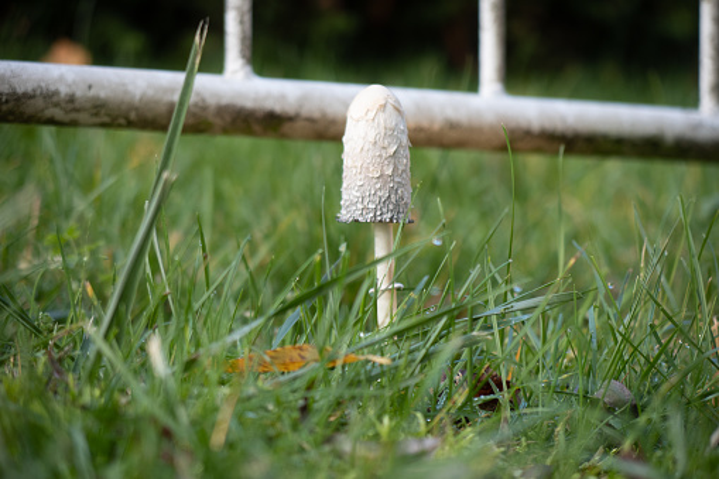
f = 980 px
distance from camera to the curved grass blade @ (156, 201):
494 millimetres
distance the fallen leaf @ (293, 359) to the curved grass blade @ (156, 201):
113 millimetres
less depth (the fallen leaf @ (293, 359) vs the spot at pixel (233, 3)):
the fallen leaf @ (293, 359)
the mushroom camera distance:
582 millimetres
